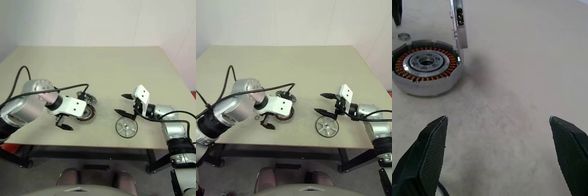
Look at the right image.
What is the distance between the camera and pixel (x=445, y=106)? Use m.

~0.17m

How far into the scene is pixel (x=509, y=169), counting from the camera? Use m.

~0.14m

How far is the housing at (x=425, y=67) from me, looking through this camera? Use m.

~0.18m

